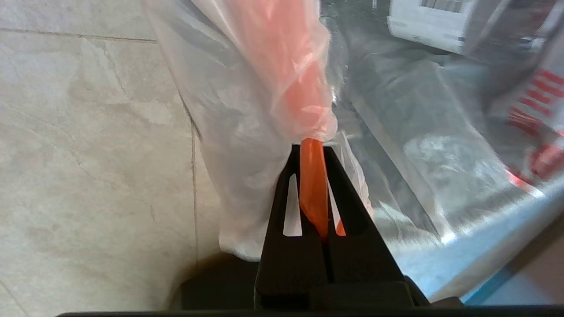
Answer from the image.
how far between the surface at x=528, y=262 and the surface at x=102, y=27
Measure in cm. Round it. Roughly 142 cm in a straight line.
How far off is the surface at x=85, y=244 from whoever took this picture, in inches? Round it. Somewhere near 19 in.
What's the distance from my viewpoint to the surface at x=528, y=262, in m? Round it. It's about 1.05 m away.
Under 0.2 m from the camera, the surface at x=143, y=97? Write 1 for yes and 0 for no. 0
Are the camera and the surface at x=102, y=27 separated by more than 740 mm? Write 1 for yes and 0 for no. 0
